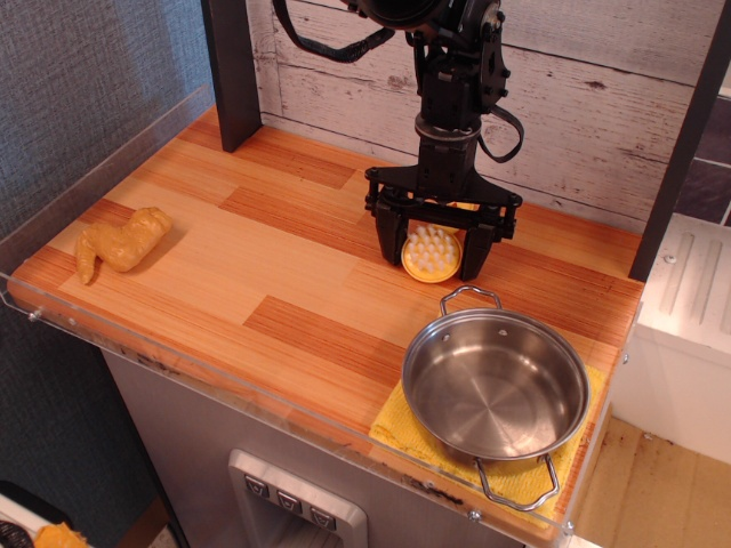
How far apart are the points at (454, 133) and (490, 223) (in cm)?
6.7
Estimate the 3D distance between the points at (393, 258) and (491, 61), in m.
0.16
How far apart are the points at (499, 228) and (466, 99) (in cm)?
9.3
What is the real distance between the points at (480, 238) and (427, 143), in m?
0.07
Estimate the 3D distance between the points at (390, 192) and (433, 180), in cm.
3.6
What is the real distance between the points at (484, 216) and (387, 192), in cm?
6.6
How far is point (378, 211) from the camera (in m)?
0.46
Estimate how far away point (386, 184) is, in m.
0.47
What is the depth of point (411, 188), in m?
0.44
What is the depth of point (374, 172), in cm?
45.6
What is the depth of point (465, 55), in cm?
41.0
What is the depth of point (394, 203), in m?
0.46
